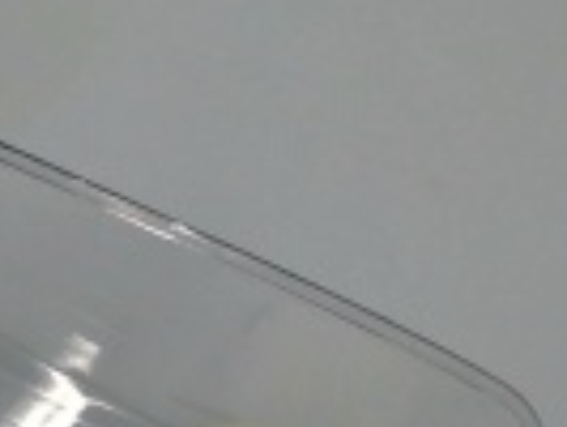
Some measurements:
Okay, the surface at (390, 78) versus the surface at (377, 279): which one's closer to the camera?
The surface at (377, 279)
